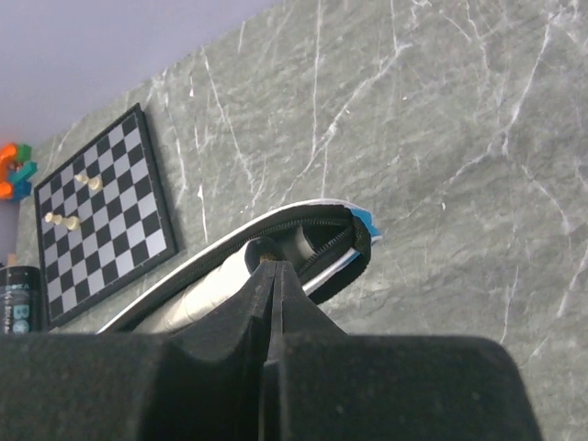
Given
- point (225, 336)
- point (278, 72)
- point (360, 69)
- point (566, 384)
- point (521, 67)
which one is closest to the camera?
point (225, 336)

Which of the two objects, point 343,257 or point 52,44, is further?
point 52,44

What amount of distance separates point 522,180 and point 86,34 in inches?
27.40

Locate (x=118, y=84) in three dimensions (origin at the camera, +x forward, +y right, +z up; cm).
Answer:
(78.5, -34.9, 27.0)

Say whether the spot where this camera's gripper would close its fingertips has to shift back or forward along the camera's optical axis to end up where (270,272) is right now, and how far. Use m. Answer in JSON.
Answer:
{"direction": "back", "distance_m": 0.021}

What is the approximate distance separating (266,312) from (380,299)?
39.2 centimetres

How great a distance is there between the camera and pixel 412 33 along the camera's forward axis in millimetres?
529

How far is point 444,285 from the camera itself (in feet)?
1.44

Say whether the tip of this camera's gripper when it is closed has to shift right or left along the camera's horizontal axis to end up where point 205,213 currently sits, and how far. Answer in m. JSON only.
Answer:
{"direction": "left", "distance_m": 0.131}

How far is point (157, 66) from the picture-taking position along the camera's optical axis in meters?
0.76

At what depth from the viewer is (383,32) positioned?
1.806ft

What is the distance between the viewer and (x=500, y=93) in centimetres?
46.0

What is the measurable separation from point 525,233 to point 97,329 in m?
0.65

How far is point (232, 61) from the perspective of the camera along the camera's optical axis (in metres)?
0.67

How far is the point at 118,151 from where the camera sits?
72.3 cm

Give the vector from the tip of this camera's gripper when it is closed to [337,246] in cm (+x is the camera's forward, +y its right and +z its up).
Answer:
(5.3, 2.9, 0.5)

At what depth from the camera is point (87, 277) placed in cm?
68.1

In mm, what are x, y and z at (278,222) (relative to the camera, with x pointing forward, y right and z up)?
(208, -8, -1)

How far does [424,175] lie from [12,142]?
91.0 cm

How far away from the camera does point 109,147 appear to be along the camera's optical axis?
737mm

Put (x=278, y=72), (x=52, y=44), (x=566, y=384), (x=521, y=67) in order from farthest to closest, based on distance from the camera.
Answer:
(x=52, y=44) → (x=278, y=72) → (x=521, y=67) → (x=566, y=384)

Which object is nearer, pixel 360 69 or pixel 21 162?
pixel 360 69

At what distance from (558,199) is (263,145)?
382mm

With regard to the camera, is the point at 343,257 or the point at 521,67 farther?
the point at 521,67

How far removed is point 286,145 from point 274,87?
0.11 meters

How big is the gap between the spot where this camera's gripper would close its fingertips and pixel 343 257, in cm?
5.9

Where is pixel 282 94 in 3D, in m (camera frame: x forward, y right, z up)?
(0.606, -0.018, 0.193)
